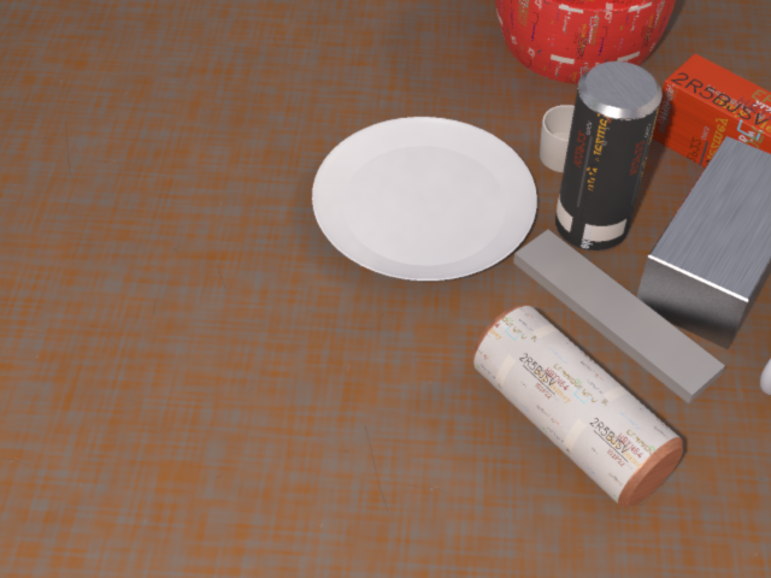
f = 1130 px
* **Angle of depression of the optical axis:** 51°
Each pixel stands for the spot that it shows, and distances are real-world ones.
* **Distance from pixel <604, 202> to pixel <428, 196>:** 14 cm
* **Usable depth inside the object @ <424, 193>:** 1 cm
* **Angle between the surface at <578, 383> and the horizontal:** 7°
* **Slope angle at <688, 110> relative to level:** 90°
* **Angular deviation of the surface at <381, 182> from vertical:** 90°
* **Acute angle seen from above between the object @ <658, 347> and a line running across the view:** 48°
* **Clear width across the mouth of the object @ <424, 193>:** 16 cm
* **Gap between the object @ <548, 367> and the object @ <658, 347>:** 4 cm
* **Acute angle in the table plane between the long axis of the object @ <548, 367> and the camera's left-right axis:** 51°
